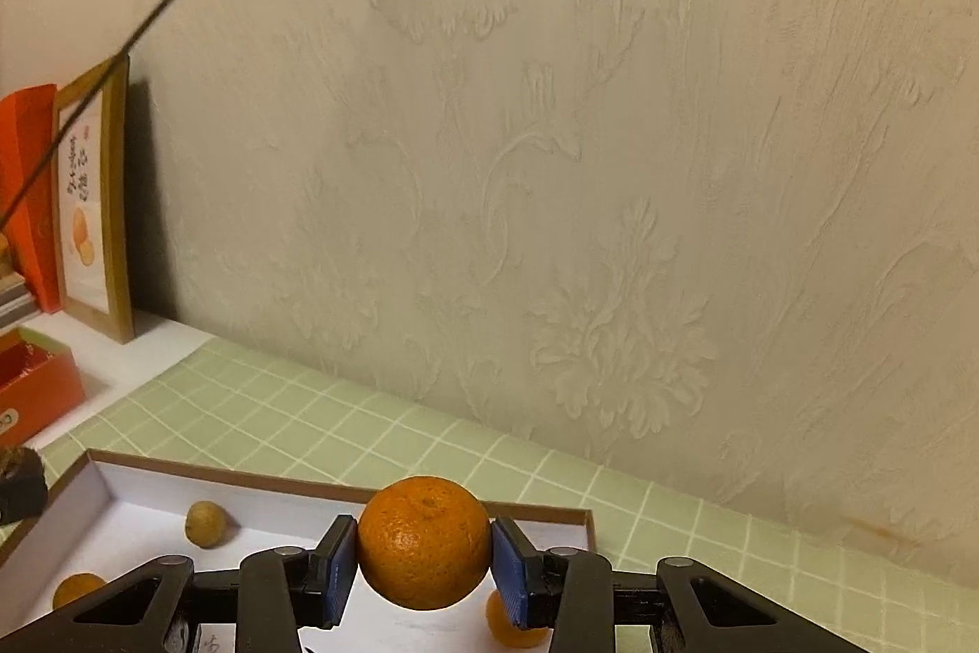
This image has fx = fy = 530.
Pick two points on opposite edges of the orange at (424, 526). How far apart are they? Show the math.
Physical size: about 3.6 cm
Opposite edges: (424, 476), (424, 609)
Size in the image = 609 - 476 = 133 px
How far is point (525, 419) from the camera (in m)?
0.410
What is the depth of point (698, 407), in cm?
32.4
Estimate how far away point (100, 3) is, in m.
0.452
